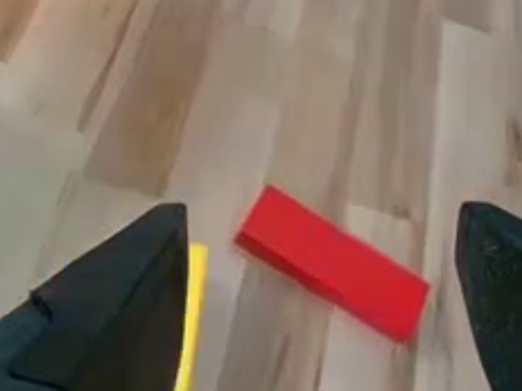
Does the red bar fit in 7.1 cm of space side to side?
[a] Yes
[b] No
[a] Yes
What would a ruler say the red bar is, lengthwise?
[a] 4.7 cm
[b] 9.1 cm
[b] 9.1 cm
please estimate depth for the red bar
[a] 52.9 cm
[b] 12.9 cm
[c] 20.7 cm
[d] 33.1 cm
[d] 33.1 cm
